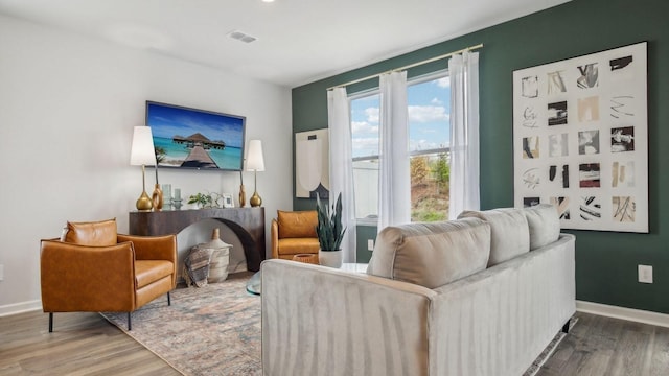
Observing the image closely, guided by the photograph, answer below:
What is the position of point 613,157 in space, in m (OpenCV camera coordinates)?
(2.10, -0.23, 2.90)

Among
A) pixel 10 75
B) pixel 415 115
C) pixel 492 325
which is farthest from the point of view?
pixel 415 115

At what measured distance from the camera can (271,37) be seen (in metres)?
3.81

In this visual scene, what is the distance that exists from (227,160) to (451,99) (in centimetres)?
267

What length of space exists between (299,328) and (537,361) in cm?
147

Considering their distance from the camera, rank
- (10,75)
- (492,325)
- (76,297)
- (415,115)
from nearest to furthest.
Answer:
1. (492,325)
2. (76,297)
3. (10,75)
4. (415,115)

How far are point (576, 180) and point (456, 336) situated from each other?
7.96 feet

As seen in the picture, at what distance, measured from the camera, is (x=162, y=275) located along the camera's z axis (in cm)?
313

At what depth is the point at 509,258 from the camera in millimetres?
1847

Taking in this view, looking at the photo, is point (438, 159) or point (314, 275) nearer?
point (314, 275)

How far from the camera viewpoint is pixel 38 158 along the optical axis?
3418mm

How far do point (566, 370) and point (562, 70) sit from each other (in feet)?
7.60

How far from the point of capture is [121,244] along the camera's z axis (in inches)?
108

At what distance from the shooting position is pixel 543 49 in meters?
3.28

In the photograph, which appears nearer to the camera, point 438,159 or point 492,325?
point 492,325

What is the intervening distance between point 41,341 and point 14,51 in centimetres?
245

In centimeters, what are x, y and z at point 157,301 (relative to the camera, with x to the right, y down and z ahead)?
(-160, 102, 346)

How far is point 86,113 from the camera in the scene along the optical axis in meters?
3.71

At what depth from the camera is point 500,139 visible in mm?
3527

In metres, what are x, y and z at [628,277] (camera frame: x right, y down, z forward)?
(2.20, 0.67, 2.87)

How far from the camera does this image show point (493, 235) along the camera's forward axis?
5.80 feet

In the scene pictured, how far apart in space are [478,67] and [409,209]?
5.20 ft

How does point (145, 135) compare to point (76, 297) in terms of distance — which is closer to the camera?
point (76, 297)
